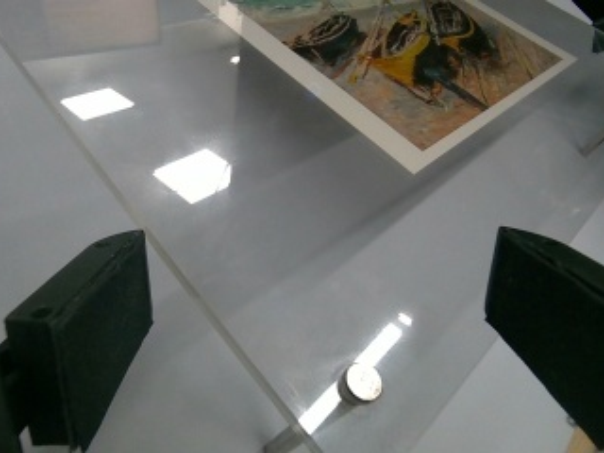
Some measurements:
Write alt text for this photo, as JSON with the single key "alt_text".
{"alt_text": "Wrist-camera view of a clear panel with bright light reflections, a round metal fixing, a print of boats and two black gripper fingers"}

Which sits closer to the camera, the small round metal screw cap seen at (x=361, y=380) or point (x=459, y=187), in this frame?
the small round metal screw cap seen at (x=361, y=380)

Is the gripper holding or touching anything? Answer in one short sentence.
The gripper is open and has nothing between its fingers.

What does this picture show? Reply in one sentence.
Two dark gripper fingers reach over a clear panel with a round metal fixing near its corner, and a white-bordered picture of boats on a shore lies at the top.

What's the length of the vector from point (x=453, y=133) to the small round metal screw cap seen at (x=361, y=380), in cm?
10.6 cm

